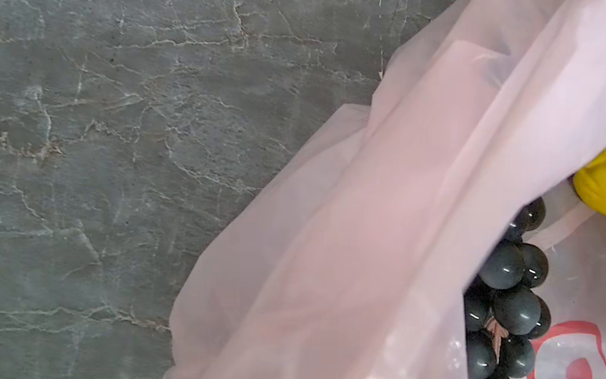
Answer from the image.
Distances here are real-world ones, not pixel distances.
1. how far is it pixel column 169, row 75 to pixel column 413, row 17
Roughly 12.6 cm.
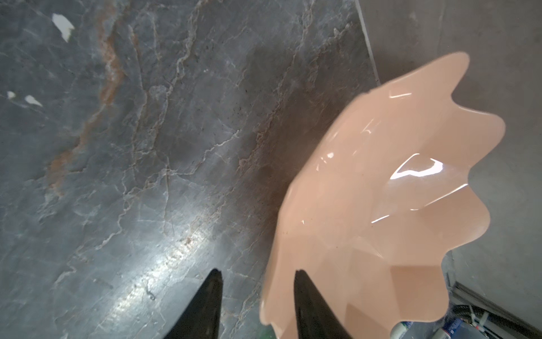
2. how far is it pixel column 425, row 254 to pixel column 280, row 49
Roughly 24.9 cm.
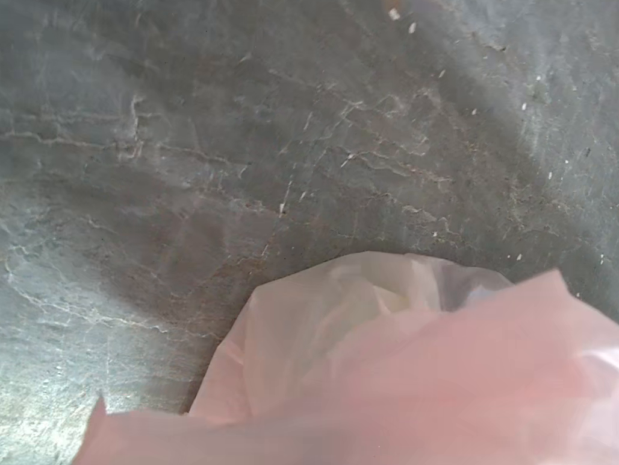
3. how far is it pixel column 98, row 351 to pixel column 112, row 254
Roughly 3.7 cm.
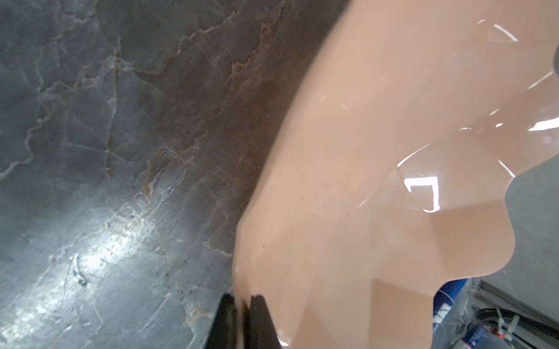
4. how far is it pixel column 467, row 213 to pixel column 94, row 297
Roughly 27.5 cm.
